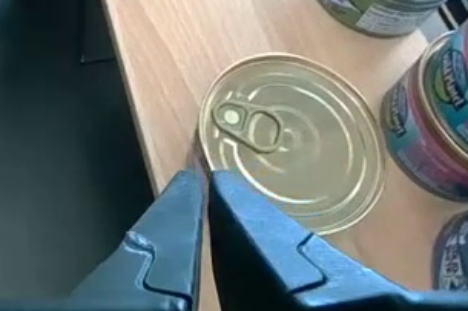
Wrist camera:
[request] Depth of the gold-lidded tin at <289, 132> from the viewer?
[reply] It's 22.9 cm away.
[request] In three-dimensional space, how far apart are the gold-lidded tin at <289, 132> and the gold pull-tab lid at <235, 114>?
[reply] Best guess: 2.6 cm.
[request] How far does the gold pull-tab lid at <235, 114> lie from the point of view of this shot?
[reply] The depth is 22.6 cm.
[request] So how long's the gold pull-tab lid at <235, 114>?
[reply] 3.3 cm or so.
